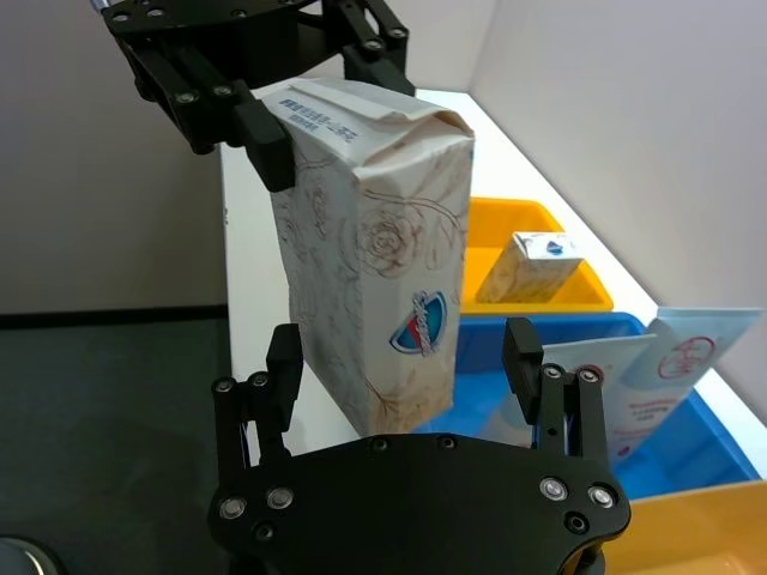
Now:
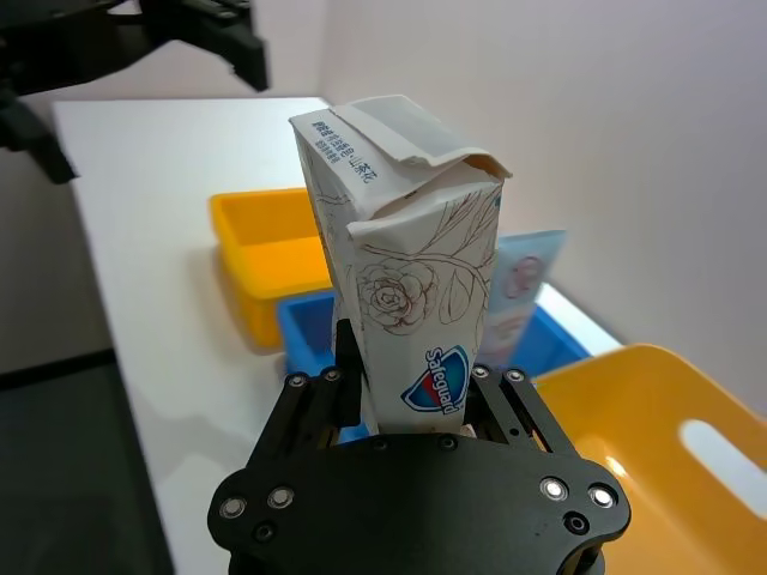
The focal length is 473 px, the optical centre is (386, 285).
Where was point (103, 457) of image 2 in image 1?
[201, 403]
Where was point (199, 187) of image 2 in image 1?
hidden
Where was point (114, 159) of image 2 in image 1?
hidden
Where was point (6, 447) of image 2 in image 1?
[128, 373]
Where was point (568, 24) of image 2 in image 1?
out of view
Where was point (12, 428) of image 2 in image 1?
[135, 357]
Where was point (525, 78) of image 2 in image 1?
[724, 105]
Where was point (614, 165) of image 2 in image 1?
out of view
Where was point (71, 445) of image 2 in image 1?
[177, 385]
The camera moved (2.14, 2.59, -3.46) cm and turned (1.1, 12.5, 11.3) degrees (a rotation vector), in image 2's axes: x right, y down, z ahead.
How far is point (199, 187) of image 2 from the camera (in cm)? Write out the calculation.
Match in image 1: hidden, so can't triangulate
Depth by eye ≈ 65.4 cm
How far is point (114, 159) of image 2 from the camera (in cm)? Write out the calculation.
Match in image 1: hidden, so can't triangulate
Depth by eye ≈ 67.4 cm
